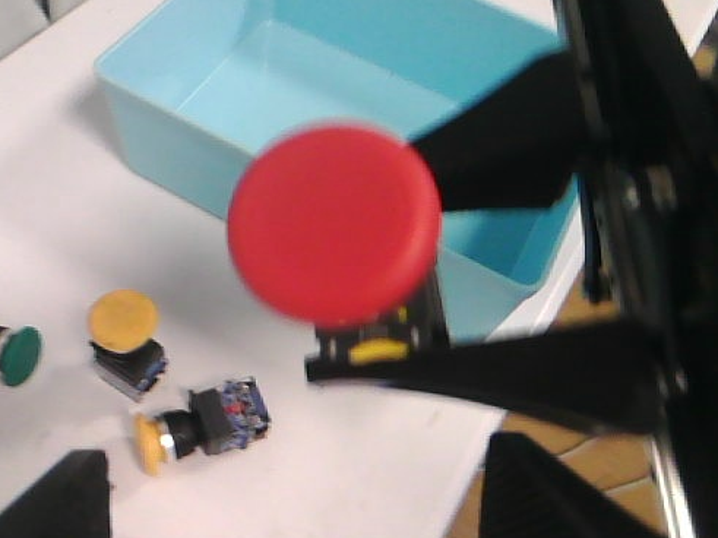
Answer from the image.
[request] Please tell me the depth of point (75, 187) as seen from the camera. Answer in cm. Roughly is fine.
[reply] 52 cm
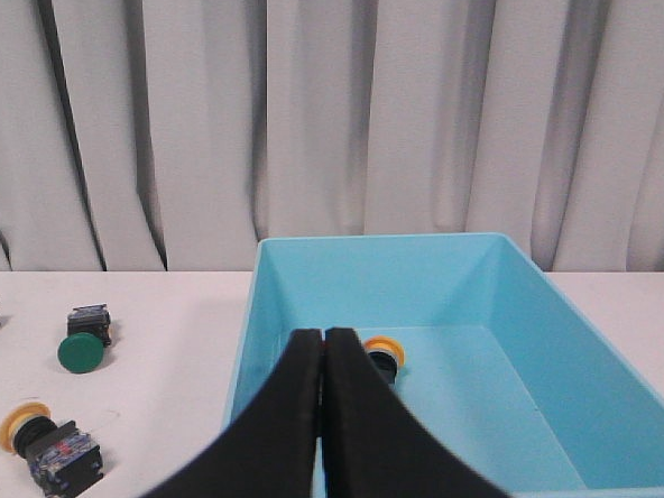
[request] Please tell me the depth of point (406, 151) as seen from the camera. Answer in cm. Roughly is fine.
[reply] 61 cm
